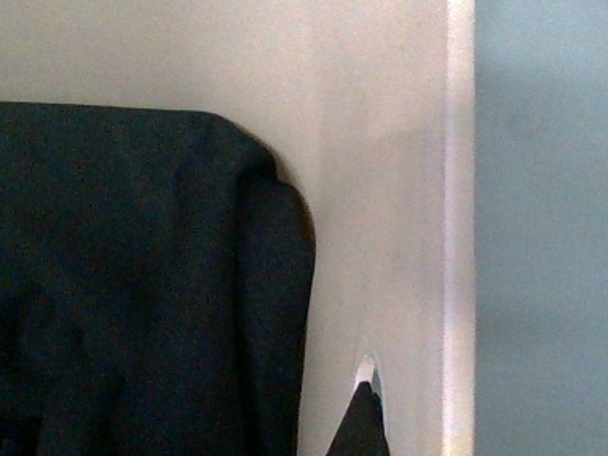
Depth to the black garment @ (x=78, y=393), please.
0.205 m.
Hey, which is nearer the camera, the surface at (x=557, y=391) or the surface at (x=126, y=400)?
The surface at (x=126, y=400).
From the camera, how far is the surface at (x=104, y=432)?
0.194 m.
